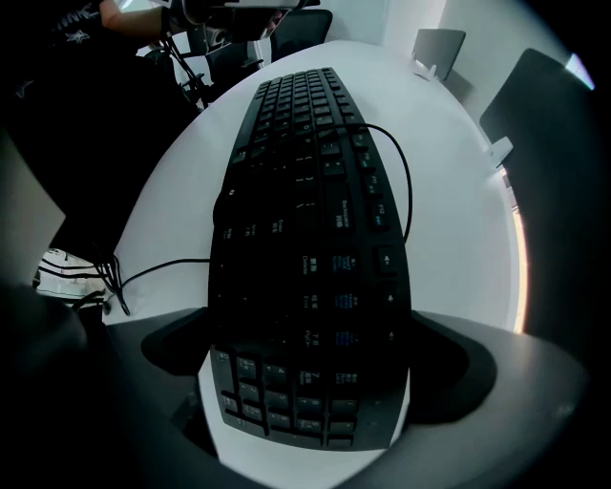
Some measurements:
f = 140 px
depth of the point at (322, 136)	11.9cm
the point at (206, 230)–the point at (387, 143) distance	21.2cm
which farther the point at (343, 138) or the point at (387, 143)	the point at (387, 143)
